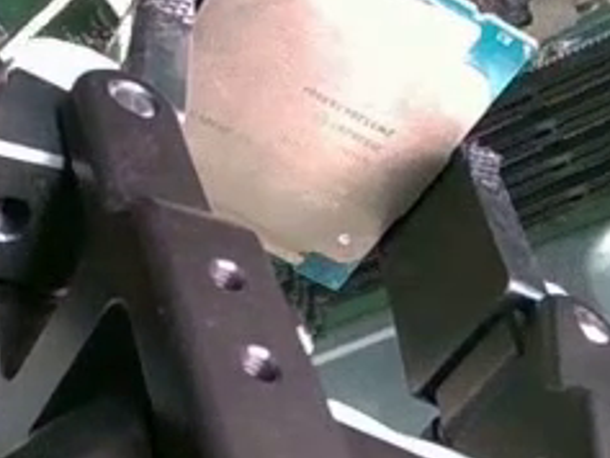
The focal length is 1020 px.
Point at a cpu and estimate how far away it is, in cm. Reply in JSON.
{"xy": [351, 75], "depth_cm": 14.4}
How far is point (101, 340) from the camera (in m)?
0.089
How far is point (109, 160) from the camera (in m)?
0.099
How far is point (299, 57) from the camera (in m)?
0.142
